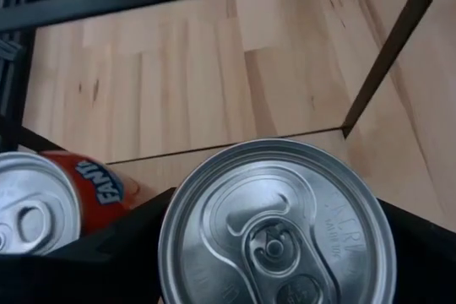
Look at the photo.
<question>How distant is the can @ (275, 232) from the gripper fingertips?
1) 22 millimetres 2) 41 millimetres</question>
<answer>2)</answer>
